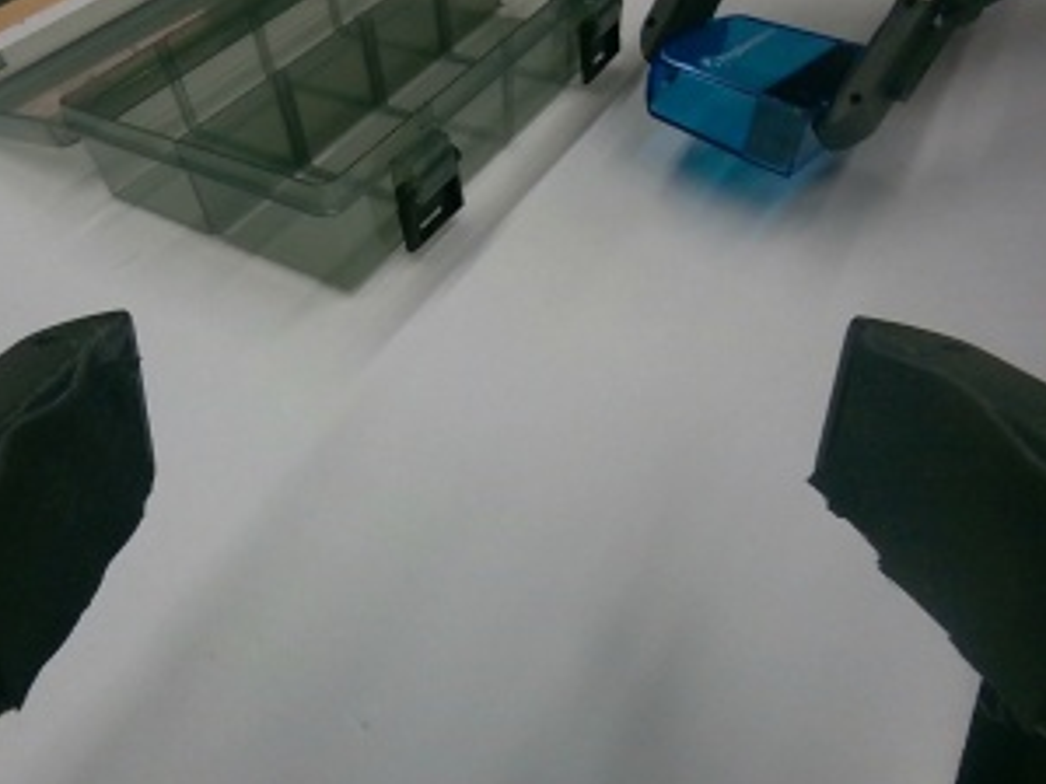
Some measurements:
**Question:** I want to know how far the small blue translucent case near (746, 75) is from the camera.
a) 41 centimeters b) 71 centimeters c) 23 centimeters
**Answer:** c

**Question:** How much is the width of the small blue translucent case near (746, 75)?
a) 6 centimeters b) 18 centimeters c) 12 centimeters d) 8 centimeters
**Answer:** a

